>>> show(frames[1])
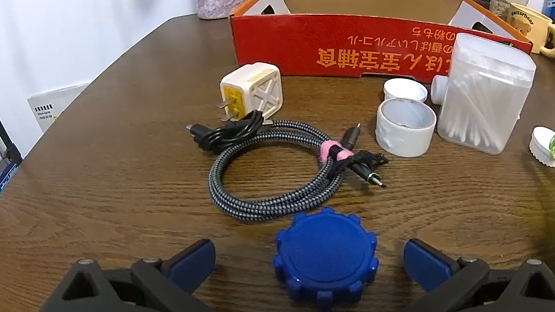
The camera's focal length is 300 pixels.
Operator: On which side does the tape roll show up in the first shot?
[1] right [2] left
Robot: 1
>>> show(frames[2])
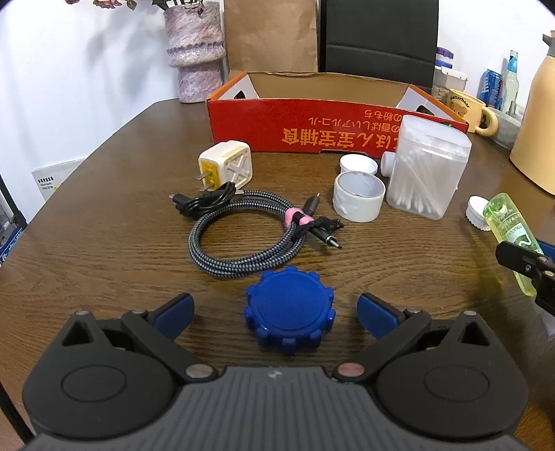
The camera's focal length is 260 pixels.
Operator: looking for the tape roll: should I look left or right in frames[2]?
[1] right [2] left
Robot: 1
